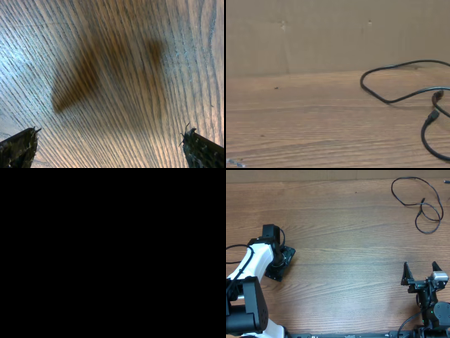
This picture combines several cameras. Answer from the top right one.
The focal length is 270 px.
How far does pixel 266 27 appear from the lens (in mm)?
616

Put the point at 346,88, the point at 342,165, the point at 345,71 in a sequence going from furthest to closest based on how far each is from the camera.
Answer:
the point at 345,71
the point at 346,88
the point at 342,165

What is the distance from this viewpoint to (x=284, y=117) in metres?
0.485

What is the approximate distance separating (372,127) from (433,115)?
4.06 inches

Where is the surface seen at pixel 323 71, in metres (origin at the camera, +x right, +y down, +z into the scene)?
(-0.032, -0.031, 0.649)

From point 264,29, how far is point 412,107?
0.369 metres

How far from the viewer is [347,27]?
0.600 meters

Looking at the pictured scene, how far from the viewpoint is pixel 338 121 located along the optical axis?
45.5 cm

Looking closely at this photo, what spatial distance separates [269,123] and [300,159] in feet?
0.386

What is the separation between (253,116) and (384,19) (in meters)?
0.331

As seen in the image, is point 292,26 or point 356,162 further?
point 292,26

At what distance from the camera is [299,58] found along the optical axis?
25.24 inches

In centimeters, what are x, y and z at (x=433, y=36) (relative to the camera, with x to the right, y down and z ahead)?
(21.3, -10.5, 59.1)

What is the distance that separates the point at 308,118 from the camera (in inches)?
18.68

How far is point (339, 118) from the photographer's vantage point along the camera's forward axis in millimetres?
463

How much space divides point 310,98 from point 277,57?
16.5cm

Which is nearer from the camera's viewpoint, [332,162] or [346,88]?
[332,162]

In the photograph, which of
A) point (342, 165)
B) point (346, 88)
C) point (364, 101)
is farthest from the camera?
point (346, 88)

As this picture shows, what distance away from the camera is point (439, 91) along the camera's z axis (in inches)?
19.46

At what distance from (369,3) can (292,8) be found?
0.165 meters

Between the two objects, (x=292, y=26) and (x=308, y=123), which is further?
(x=292, y=26)

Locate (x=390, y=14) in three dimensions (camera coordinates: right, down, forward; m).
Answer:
(0.115, -0.149, 0.579)

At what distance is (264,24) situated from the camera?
2.014ft
